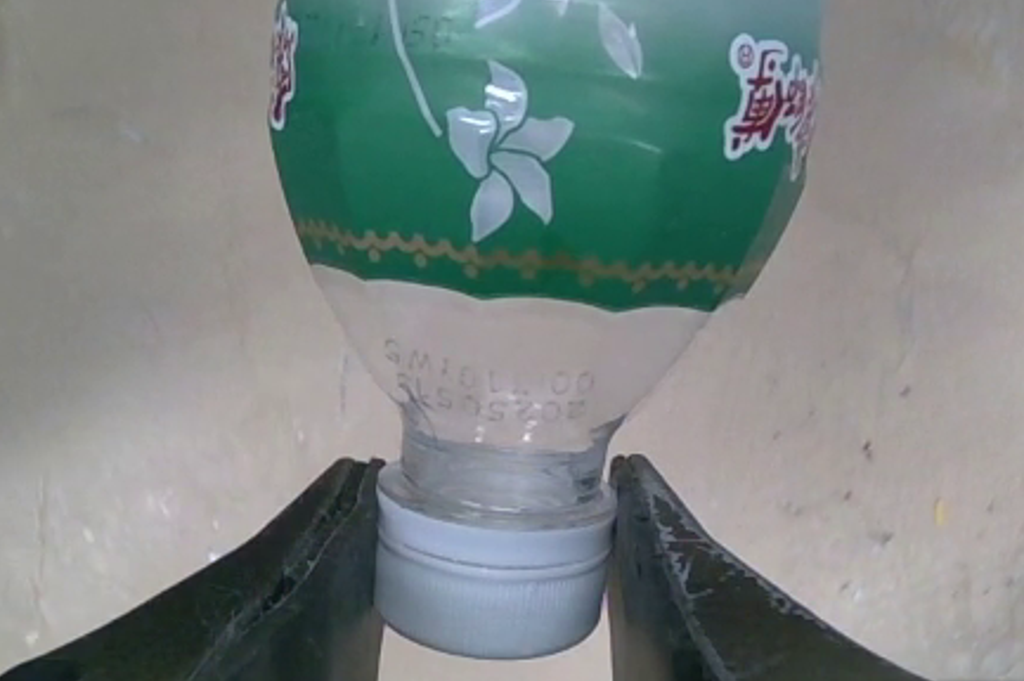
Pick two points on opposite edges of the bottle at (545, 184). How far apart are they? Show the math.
Real span ≈ 5.6 cm
Opposite edges: (277, 164), (794, 204)
Span in the image = √((794 - 277)² + (204 - 164)²) = 519 px
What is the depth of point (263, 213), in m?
0.356
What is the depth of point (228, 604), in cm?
9.0
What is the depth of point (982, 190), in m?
0.380
